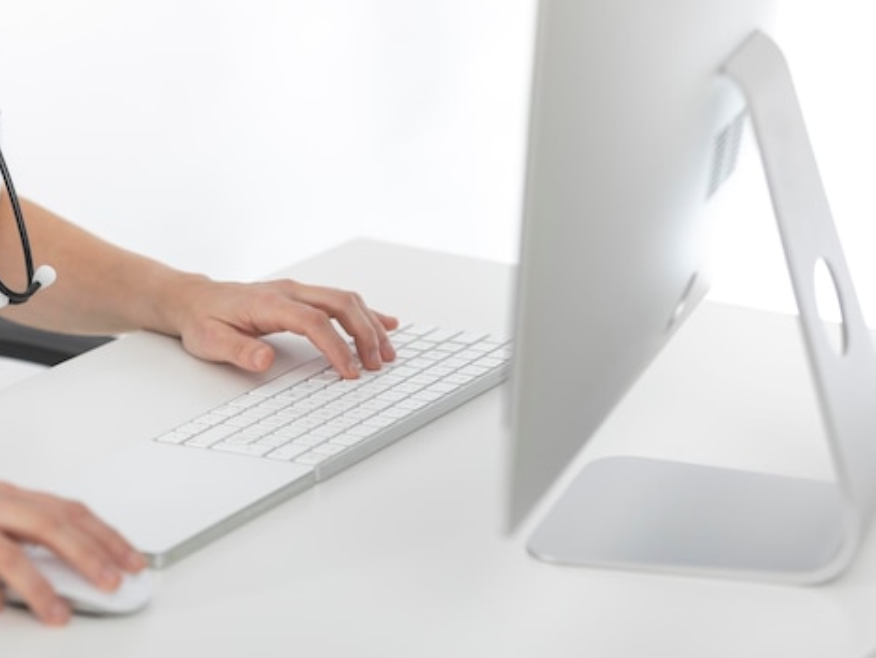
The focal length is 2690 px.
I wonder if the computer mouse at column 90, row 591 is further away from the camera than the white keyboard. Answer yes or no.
No
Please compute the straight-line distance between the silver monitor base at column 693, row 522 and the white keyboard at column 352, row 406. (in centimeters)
27 cm
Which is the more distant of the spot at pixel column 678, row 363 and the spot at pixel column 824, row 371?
The spot at pixel column 678, row 363
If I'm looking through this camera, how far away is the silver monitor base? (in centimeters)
164 cm
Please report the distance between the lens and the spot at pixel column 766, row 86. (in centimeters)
158 cm
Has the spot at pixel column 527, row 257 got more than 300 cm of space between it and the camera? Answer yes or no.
No
